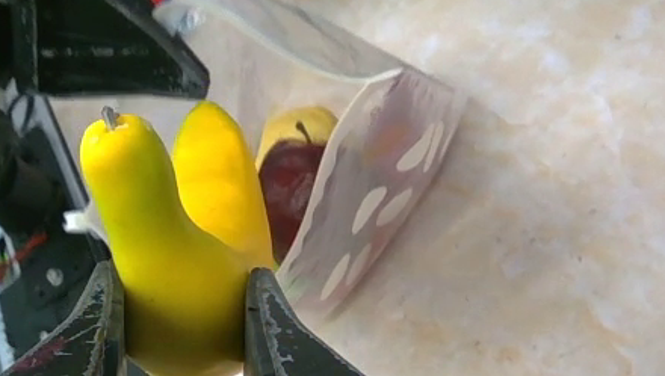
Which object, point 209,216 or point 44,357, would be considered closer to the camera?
point 44,357

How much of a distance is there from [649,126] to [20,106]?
0.576 m

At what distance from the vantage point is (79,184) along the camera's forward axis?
0.587m

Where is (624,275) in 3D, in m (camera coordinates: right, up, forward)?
(0.165, -0.051, 0.411)

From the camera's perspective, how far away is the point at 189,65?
29.1cm

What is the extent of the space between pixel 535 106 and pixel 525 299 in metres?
0.136

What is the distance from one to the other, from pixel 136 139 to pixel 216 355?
0.135ft

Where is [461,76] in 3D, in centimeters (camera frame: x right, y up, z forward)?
(9.2, 8.2, 50.5)

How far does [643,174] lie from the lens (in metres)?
0.433

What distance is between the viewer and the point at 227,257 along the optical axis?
136 millimetres

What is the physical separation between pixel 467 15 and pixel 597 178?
16.4 cm

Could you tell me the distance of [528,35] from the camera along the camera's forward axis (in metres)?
0.502

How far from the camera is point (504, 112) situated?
1.580 feet

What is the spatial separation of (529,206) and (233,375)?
38.6 cm

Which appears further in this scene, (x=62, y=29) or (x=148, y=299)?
(x=62, y=29)

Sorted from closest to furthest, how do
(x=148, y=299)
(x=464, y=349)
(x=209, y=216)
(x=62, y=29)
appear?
(x=148, y=299) → (x=209, y=216) → (x=62, y=29) → (x=464, y=349)

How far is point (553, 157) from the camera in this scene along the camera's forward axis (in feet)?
1.497

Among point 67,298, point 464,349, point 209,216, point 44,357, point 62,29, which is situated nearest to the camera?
point 44,357

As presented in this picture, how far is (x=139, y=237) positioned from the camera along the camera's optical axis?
0.389ft

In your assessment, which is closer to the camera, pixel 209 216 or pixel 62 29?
pixel 209 216

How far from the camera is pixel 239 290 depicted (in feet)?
0.443

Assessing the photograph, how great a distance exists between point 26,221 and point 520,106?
41.4cm

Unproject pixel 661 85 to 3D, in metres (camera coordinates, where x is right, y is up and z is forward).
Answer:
(0.203, 0.065, 0.454)
